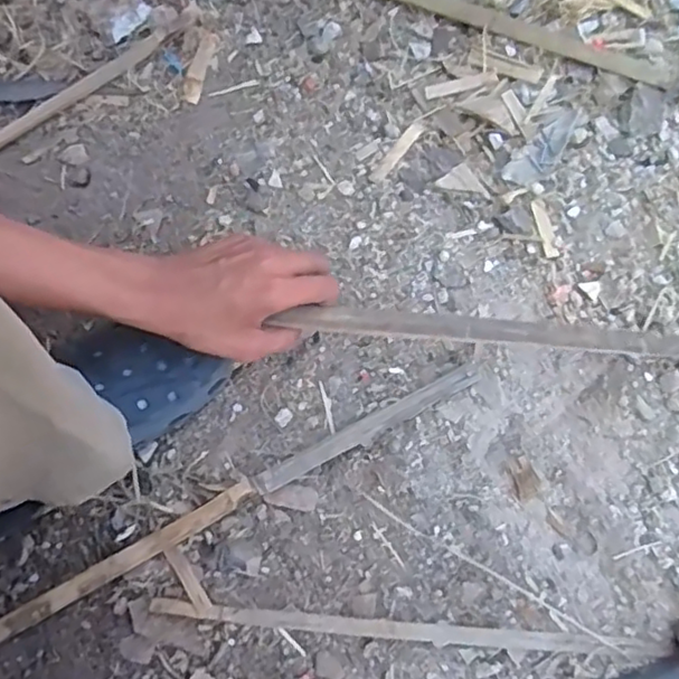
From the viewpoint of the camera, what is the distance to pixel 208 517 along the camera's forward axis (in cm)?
58.1

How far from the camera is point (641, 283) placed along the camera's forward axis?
1.983ft

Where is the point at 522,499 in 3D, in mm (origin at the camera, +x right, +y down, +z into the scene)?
(157, 135, 585)

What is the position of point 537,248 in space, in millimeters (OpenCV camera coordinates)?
(184, -85, 613)

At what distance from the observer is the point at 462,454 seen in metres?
0.591

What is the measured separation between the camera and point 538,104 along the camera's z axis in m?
0.636

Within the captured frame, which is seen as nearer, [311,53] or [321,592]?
[321,592]

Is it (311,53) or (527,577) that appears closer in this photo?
(527,577)

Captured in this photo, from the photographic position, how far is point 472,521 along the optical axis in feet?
1.927

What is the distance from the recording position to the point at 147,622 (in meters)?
0.579

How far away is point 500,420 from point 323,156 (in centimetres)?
30.3

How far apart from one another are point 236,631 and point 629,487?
1.136ft

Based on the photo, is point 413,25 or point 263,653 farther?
point 413,25

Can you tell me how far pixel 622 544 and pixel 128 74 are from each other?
2.071 feet

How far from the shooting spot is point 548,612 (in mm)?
565

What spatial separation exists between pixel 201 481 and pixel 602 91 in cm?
52.9

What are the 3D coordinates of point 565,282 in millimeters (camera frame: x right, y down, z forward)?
(208, -53, 609)

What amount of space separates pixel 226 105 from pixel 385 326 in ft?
0.988

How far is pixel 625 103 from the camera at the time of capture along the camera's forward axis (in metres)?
0.639

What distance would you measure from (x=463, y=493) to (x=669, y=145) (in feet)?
1.278

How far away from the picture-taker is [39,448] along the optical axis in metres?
0.384
